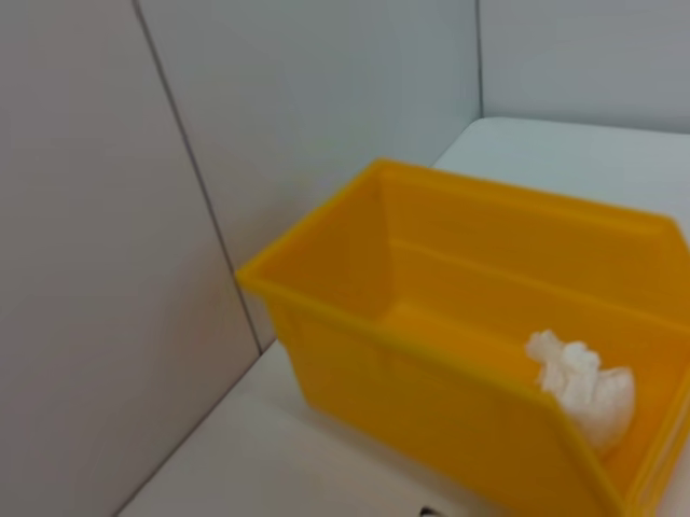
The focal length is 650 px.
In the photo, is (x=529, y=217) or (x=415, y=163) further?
(x=415, y=163)

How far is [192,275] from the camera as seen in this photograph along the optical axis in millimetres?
401

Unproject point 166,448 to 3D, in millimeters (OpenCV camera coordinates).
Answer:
(-107, 118, 414)

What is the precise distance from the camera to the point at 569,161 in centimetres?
60.5

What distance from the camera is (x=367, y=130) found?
20.92 inches

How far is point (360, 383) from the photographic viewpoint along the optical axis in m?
0.353

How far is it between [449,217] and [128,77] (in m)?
0.198

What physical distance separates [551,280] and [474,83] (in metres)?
0.358

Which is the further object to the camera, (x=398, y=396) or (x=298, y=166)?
(x=298, y=166)

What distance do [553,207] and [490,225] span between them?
42mm

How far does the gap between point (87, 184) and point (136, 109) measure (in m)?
0.047

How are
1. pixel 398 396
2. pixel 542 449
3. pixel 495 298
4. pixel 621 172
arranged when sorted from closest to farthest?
1. pixel 542 449
2. pixel 398 396
3. pixel 495 298
4. pixel 621 172

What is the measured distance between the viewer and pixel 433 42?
594 mm

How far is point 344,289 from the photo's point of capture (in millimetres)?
419

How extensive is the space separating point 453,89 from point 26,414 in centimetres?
48.2

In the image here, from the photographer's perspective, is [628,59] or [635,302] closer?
[635,302]

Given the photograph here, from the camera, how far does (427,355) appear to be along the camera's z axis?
285 mm

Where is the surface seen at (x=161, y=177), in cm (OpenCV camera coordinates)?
(-9.7, -4.6, 36.3)

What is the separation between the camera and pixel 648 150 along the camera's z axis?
1.954ft

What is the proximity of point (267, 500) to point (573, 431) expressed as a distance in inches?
7.62

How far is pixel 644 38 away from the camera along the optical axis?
58.9cm

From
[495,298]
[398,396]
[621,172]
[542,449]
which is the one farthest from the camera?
[621,172]

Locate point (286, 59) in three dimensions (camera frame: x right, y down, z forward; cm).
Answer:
(-3.3, -13.1, 42.9)
